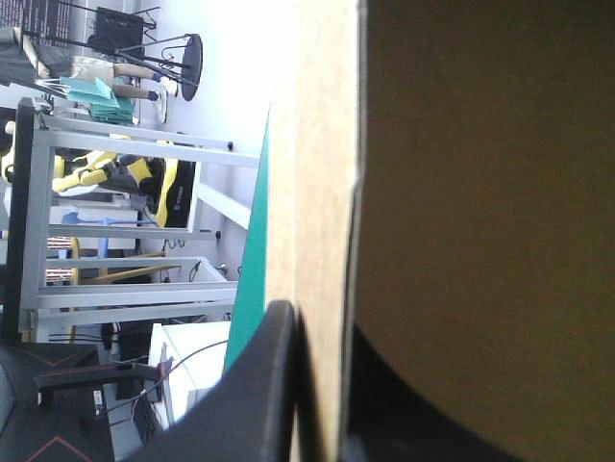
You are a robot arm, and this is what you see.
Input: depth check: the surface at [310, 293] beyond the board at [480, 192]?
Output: nope
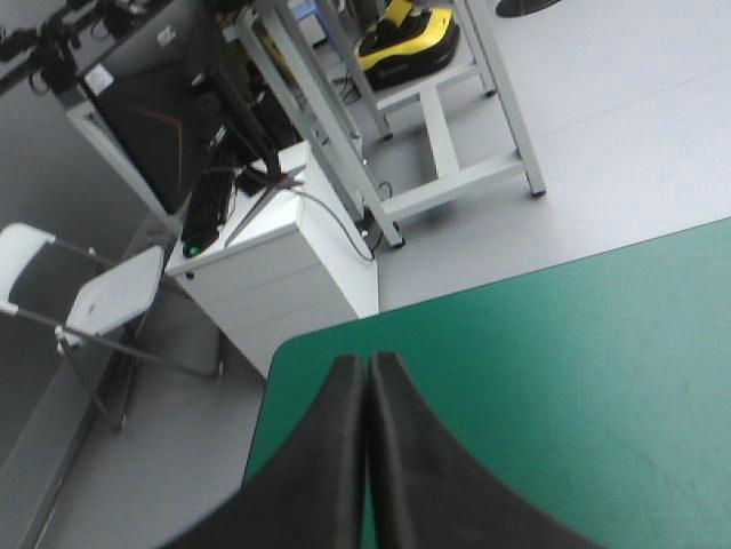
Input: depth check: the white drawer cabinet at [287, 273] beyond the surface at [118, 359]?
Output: nope
